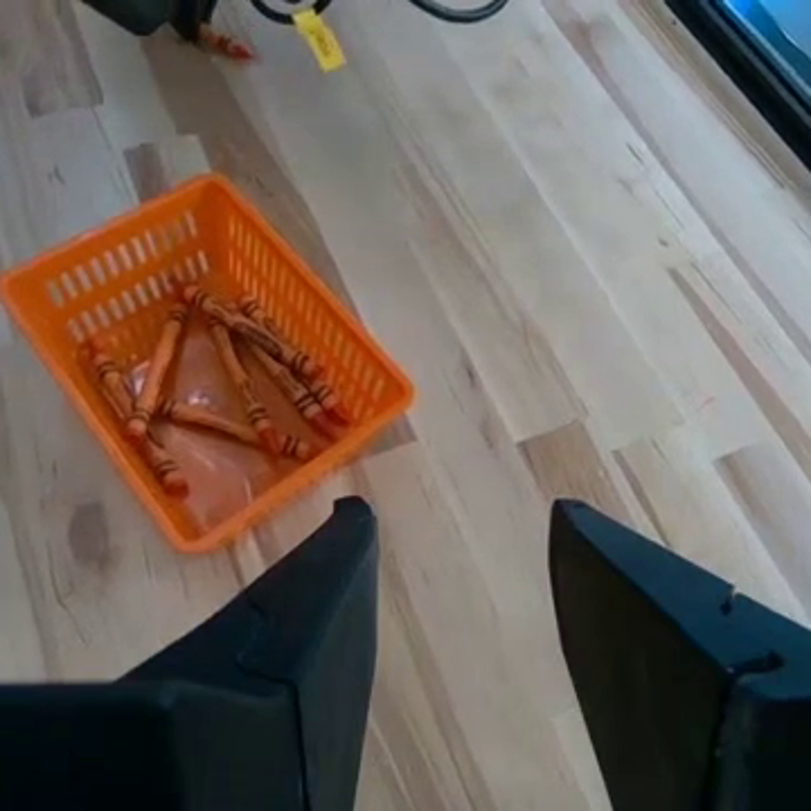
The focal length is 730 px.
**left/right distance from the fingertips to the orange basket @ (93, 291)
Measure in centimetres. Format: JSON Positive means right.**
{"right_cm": -15.7}

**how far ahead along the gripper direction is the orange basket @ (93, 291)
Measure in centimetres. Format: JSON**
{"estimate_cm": 24.0}

